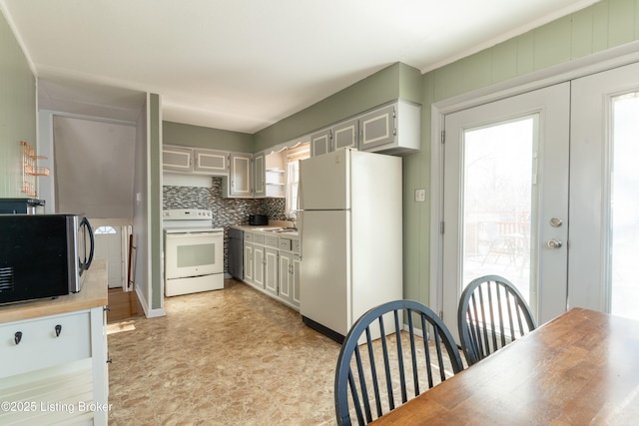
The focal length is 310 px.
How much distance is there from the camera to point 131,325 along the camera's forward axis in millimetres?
3109

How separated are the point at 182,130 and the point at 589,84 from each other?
446 cm

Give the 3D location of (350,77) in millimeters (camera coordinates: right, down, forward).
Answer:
(296, -1279, 2939)

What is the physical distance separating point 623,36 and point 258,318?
11.5ft

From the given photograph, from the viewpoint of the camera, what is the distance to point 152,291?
131 inches

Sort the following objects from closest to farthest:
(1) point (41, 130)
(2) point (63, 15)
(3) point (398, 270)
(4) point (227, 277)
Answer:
(2) point (63, 15) < (3) point (398, 270) < (1) point (41, 130) < (4) point (227, 277)

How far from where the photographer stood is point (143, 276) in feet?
12.0

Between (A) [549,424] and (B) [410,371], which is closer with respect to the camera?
(A) [549,424]

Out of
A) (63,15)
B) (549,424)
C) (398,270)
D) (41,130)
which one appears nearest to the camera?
(549,424)

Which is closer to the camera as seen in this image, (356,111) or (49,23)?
(49,23)

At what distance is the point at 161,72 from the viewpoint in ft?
9.34

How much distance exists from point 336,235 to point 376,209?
43 cm

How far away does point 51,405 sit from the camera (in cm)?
112

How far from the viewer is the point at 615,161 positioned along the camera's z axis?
181cm

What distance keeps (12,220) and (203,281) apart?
3.45 m

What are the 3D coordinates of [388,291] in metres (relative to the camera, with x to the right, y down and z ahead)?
(0.63, 0.71, 2.81)

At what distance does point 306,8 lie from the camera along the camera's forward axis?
1.95m

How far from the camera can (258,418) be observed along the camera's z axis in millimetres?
1740

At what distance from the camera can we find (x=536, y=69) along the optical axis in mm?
2072

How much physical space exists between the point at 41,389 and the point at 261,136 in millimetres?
4122

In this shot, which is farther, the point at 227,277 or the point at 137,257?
the point at 227,277

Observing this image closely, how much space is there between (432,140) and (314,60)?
1217 mm

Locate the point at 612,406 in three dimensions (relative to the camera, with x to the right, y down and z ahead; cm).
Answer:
(70, 47, 75)
